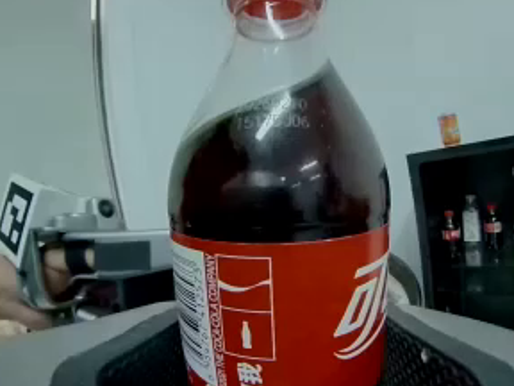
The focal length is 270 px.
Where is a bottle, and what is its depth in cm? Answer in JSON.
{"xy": [279, 177], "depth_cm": 7.0}
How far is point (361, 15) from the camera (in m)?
1.220
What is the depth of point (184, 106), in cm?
102.9
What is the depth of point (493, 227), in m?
0.740
